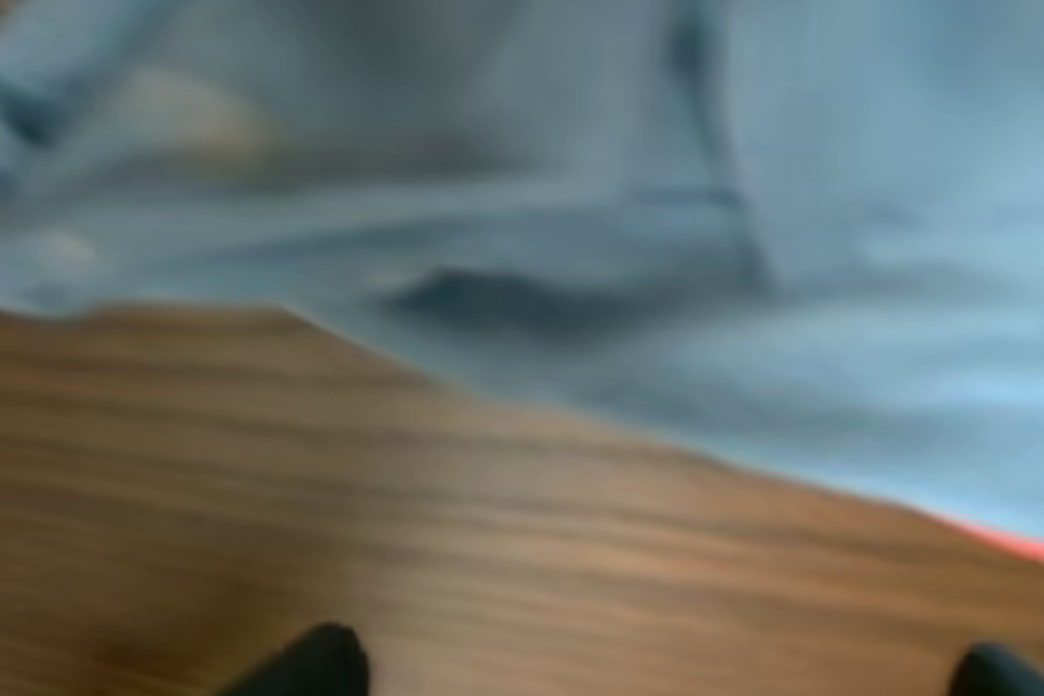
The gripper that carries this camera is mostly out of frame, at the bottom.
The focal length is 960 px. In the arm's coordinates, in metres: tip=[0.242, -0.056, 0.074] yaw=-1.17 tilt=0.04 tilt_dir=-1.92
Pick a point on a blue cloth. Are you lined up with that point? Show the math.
Blue cloth: pixel (977, 154)
Spot straight below the gripper: (646, 319)
Gap right in the picture ≈ 0.054 m
Gap up in the picture ≈ 0.029 m
Picture right, in the arm's axes = (cos(yaw), sin(yaw)) = (cos(-1.17), sin(-1.17)) = (0.390, -0.921)
Picture up, in the arm's axes = (-sin(yaw), cos(yaw)) = (0.921, 0.390)
Move = gap right × picture right + gap up × picture up = 0.054 × (0.390, -0.921) + 0.029 × (0.921, 0.390) = (0.048, -0.038) m
New position = tip + move = (0.242, -0.056) + (0.048, -0.038) = (0.290, -0.094) m
Length of the move = √(0.048² + (-0.038)²) = 0.061 m
Lined up (within 0.02 m)? 0.061 ≥ 0.02, so no
